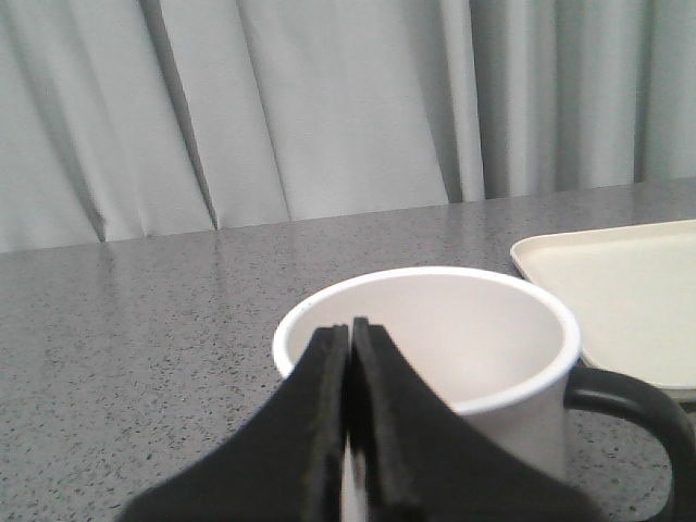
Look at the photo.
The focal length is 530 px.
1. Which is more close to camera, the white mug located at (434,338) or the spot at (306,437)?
spot at (306,437)
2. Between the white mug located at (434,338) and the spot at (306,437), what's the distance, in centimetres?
15.1
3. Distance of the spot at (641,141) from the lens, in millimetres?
646
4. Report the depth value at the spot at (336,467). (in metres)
0.080
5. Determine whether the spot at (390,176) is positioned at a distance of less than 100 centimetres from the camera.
Yes
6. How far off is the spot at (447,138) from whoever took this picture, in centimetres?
62.9
